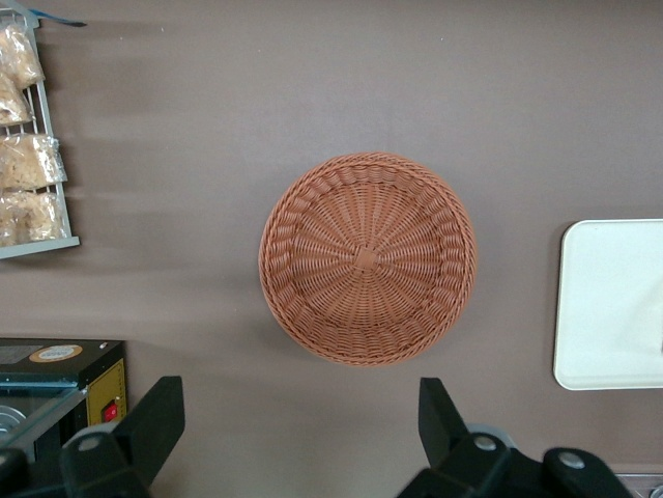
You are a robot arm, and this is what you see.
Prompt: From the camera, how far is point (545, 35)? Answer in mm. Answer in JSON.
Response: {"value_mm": 553}

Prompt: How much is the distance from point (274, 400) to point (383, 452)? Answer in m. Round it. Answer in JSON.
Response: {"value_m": 0.20}

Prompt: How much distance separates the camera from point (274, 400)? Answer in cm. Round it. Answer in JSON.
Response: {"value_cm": 63}

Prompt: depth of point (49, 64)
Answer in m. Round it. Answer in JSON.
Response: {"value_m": 0.55}

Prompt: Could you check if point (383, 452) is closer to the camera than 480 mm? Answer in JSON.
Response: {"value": false}

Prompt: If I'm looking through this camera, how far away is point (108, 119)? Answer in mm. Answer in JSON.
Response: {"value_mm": 565}

